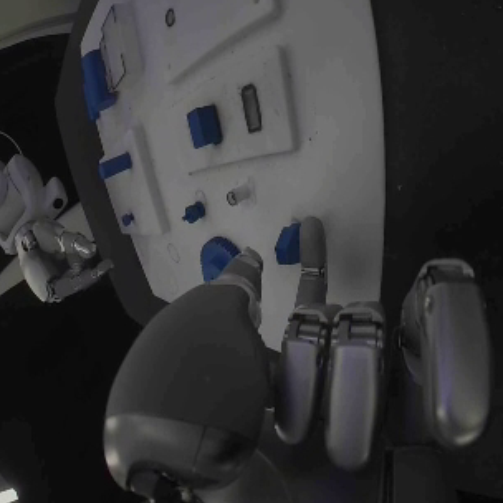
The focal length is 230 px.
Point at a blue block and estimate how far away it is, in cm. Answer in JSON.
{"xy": [204, 123], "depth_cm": 13.4}
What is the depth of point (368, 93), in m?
0.095
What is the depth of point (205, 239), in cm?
22.3
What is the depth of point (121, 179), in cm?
24.8
